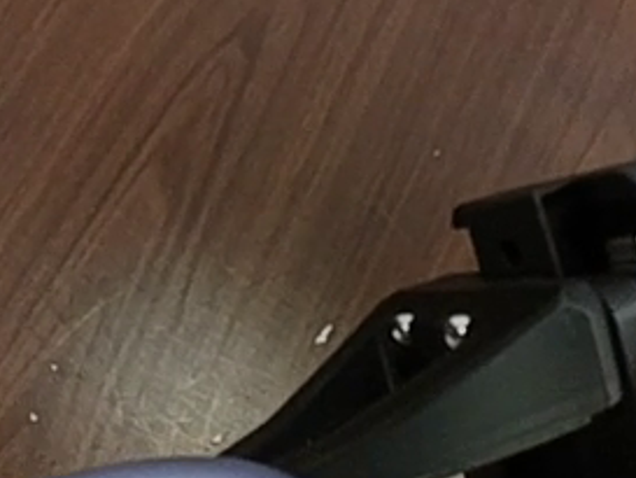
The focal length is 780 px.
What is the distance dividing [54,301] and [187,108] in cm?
10.6

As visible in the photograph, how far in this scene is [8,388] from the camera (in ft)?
0.995

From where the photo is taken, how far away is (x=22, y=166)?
0.336 metres

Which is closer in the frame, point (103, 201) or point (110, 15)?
point (103, 201)

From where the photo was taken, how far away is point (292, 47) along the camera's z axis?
370 millimetres

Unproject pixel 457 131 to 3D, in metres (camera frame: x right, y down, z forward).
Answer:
(0.066, -0.051, 0.365)

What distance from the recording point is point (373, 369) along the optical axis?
0.153m

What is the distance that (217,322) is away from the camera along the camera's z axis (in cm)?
32.2

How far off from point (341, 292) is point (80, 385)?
0.380ft

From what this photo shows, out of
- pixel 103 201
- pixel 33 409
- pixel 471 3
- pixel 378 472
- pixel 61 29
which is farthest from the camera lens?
pixel 471 3

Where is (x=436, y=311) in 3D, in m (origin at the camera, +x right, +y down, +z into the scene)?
(0.022, 0.013, 0.143)

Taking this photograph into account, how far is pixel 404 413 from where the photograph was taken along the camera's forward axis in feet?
0.371

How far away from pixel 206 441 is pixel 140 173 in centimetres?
11.9

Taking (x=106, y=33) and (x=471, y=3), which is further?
(x=471, y=3)

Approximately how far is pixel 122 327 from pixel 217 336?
4.0cm

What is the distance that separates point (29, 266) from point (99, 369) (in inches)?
2.12

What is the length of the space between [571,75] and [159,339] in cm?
24.1

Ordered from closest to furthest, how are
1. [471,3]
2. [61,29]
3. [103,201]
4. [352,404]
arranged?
[352,404], [103,201], [61,29], [471,3]

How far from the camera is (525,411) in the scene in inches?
4.46

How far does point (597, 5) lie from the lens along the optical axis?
0.402 m

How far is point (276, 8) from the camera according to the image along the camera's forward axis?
37.7 centimetres

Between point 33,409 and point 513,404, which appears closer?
point 513,404

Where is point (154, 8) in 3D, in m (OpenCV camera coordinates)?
(-0.082, -0.112, 0.370)
